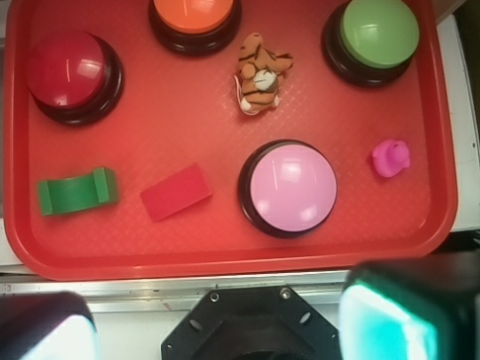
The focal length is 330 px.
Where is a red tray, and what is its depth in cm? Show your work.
Location: (176, 118)
Endpoints: (5, 120), (446, 106)
Size in pixels = √((446 − 5)² + (120 − 106)²) = 441 px
Actual size ≈ 39.8 cm
Distance from the camera = focal length × actual size / size in pixels = 330 × 39.8 / 441 = 29.8 cm
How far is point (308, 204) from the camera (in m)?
0.256
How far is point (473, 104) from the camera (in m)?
0.304
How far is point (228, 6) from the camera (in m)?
0.268
